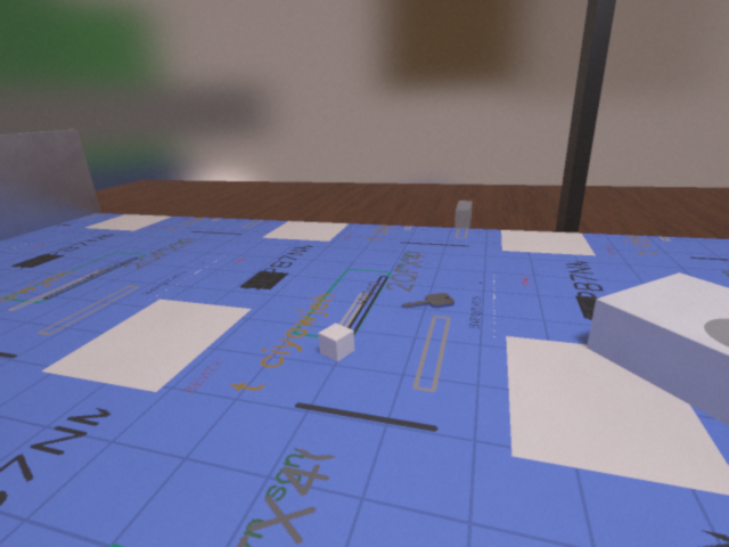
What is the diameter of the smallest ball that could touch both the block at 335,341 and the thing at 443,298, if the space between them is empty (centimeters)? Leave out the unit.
7.9
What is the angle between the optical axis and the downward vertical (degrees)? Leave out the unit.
68
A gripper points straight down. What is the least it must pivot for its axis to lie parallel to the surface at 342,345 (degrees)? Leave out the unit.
0
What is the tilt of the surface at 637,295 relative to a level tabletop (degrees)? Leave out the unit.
0
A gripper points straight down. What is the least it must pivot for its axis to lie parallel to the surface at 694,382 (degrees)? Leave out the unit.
0
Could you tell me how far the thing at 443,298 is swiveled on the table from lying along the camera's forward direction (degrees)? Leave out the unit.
77
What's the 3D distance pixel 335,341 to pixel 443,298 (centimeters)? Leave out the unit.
13.3
